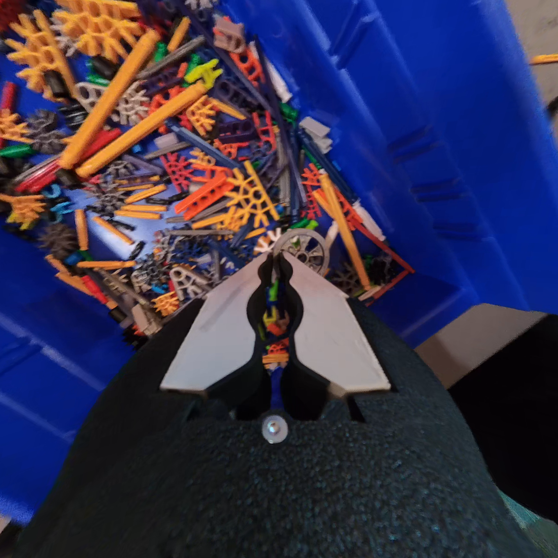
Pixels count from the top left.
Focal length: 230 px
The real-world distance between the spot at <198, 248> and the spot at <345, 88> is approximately 116 millimetres.
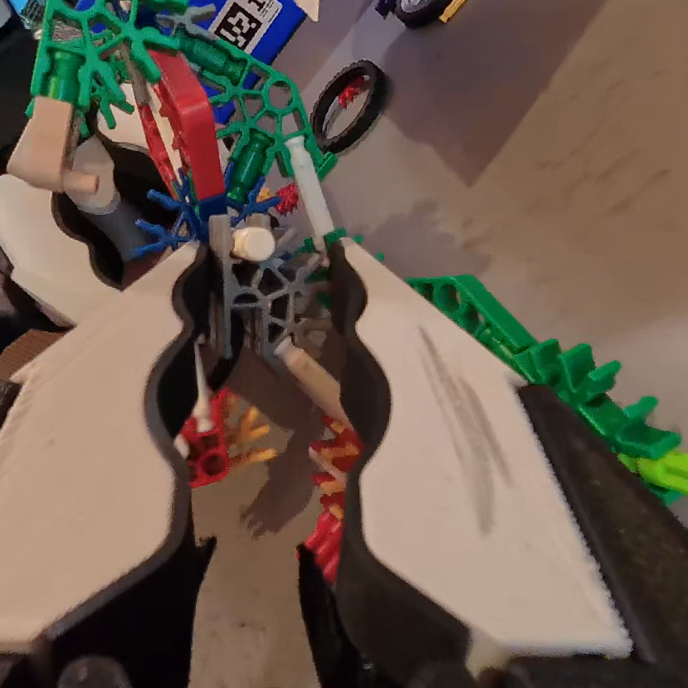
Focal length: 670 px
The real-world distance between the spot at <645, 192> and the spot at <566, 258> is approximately 24 millimetres.
